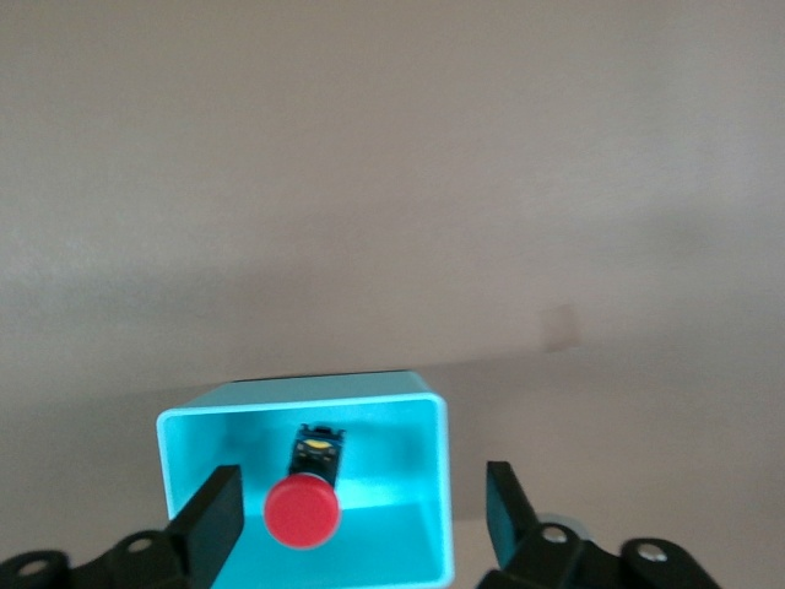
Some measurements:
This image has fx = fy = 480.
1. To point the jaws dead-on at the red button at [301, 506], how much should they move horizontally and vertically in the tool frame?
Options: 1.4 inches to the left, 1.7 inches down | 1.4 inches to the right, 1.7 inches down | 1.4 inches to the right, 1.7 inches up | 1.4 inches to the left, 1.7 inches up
1.4 inches to the left, 1.7 inches down
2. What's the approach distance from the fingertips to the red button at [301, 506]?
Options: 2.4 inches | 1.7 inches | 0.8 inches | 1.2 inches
2.4 inches
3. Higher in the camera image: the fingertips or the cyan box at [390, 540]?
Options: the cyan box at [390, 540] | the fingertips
the fingertips
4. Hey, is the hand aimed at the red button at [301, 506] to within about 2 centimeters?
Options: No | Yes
No
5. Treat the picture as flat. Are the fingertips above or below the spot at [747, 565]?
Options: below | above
above
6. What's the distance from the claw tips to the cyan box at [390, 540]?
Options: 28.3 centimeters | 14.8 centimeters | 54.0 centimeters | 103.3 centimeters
14.8 centimeters
